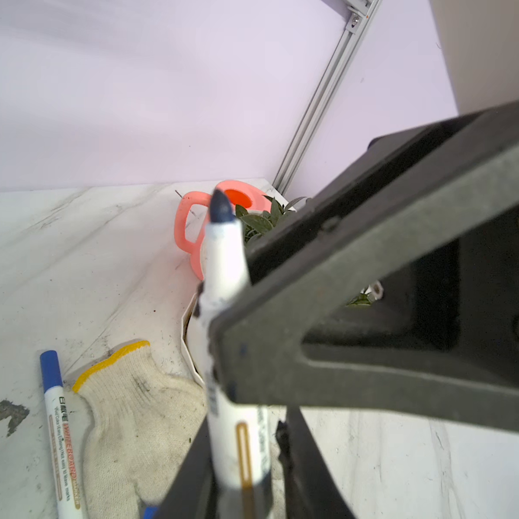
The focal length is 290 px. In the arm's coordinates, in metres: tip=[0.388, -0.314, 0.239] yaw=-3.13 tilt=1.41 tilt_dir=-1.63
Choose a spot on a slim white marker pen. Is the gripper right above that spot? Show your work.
Slim white marker pen: at (237, 424)
Spot straight below the gripper: (255, 424)
Gap right in the picture ≈ -0.016 m
Gap up in the picture ≈ -0.016 m
Picture right, in the arm's axes = (cos(yaw), sin(yaw)) = (cos(-3.13), sin(-3.13)) = (-1.000, -0.012)
Picture up, in the arm's axes = (-sin(yaw), cos(yaw)) = (0.012, -1.000)
Move = gap right × picture right + gap up × picture up = -0.016 × (-1.000, -0.012) + (-0.016) × (0.012, -1.000) = (0.016, 0.016) m
Goal = tip + move = (0.388, -0.314) + (0.016, 0.016) = (0.404, -0.298) m
Distance to move = √(0.016² + 0.016²) = 0.023 m
Lined up (within 0.02 m)? 0.023 ≥ 0.02, so no
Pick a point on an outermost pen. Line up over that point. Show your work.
Outermost pen: at (67, 492)
Spot straight below the gripper: (255, 424)
Gap right in the picture ≈ -0.066 m
Gap up in the picture ≈ 0.032 m (measured parallel to the ground, though from here the point appears below the landing spot)
Picture right, in the arm's axes = (cos(yaw), sin(yaw)) = (cos(-3.13), sin(-3.13)) = (-1.000, -0.012)
Picture up, in the arm's axes = (-sin(yaw), cos(yaw)) = (0.012, -1.000)
Move = gap right × picture right + gap up × picture up = -0.066 × (-1.000, -0.012) + 0.032 × (0.012, -1.000) = (0.066, -0.031) m
Goal = tip + move = (0.388, -0.314) + (0.066, -0.031) = (0.454, -0.345) m
Distance to move = √(0.066² + (-0.031)²) = 0.073 m
Lined up already (within 0.02 m)? 0.073 ≥ 0.02, so no
